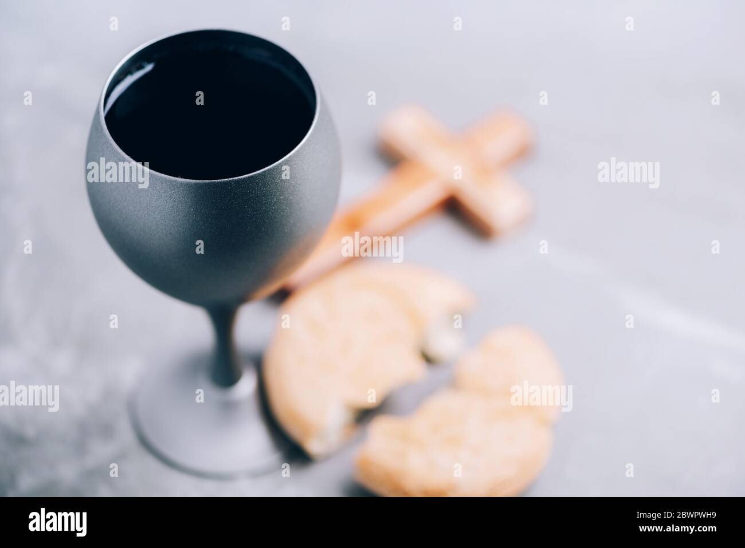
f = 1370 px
**how far away is the broken bread piece at (352, 346) from the camera in this shot
A: 1066 mm
B: 540 mm**
B

**Between the rim of goblet at (195, 31) and the wooden cross at (434, 184), which is further from where the shot was taken?
A: the rim of goblet
B: the wooden cross**
B

**Which is closer to where the photo was taken from, the silver goblet at (211, 217) or the goblet base at (206, 422)?
A: the silver goblet
B: the goblet base**
A

